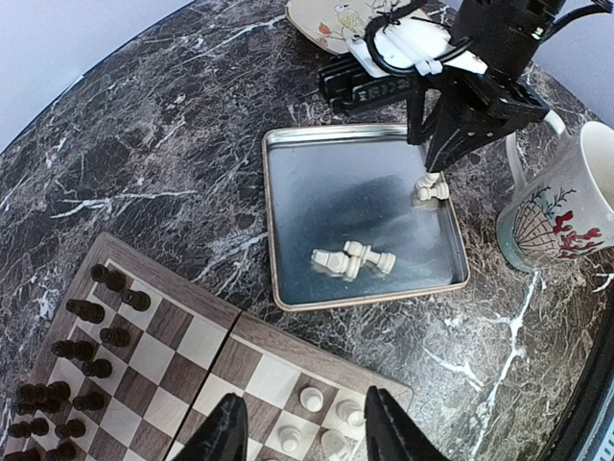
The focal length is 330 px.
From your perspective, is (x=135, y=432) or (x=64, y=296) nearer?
(x=135, y=432)

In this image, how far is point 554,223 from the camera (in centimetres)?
19.9

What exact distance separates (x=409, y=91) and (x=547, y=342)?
273 millimetres

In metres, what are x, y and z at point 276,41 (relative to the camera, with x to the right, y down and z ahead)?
(-0.028, -0.242, 0.373)

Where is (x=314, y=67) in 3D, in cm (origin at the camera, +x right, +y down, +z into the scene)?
(1.8, -19.3, 35.5)

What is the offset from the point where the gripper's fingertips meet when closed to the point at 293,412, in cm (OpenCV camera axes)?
(-0.6, 7.3, 11.6)

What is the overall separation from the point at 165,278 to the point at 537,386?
0.35m

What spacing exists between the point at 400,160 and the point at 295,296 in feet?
0.55

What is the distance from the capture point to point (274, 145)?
1.020 ft

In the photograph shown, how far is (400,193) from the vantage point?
29.8 cm

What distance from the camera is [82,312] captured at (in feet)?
0.65

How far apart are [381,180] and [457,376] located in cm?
19.2

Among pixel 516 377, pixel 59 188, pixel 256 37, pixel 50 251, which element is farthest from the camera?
pixel 256 37

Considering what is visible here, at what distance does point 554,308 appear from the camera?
0.26 m

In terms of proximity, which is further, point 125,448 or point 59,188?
point 59,188

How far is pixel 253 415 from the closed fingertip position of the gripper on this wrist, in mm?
141

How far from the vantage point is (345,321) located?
25.7 centimetres

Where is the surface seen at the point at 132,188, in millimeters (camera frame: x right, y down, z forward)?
(-164, -42, 295)

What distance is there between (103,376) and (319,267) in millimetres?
197

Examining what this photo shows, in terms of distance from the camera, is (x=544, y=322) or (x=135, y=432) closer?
(x=135, y=432)

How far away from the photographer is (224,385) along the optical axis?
21.3cm

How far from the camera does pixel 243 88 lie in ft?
1.12

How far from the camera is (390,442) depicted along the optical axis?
69mm

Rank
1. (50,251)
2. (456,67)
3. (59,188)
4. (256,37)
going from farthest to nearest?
1. (256,37)
2. (59,188)
3. (50,251)
4. (456,67)

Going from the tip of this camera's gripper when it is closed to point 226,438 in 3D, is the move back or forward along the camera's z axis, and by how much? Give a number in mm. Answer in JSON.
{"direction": "back", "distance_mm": 19}

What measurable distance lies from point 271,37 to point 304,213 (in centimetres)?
25.4

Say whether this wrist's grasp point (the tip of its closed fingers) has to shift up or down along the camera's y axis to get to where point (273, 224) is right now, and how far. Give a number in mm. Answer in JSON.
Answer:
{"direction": "up", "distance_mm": 60}
